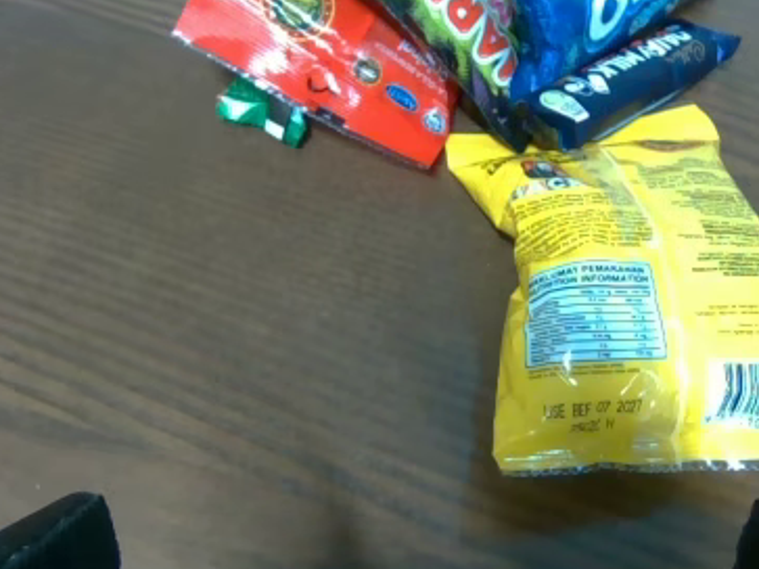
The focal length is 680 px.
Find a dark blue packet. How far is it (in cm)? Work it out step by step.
Pixel: (640, 78)
Endpoints: (617, 53), (647, 111)
Size in pixels = sqrt((647 - 617)^2 + (111 - 53)^2) = 65 px
Physical size ≈ 2.8 cm
Distance from the camera = focal length * physical size / size in pixels = 680 * 2.8 / 65 = 29.3 cm
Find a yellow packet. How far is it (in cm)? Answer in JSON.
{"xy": [663, 373], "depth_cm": 19.3}
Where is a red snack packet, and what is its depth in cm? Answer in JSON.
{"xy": [274, 17], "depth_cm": 26.3}
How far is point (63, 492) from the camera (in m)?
0.195
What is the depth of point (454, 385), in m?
0.226
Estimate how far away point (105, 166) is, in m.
0.267
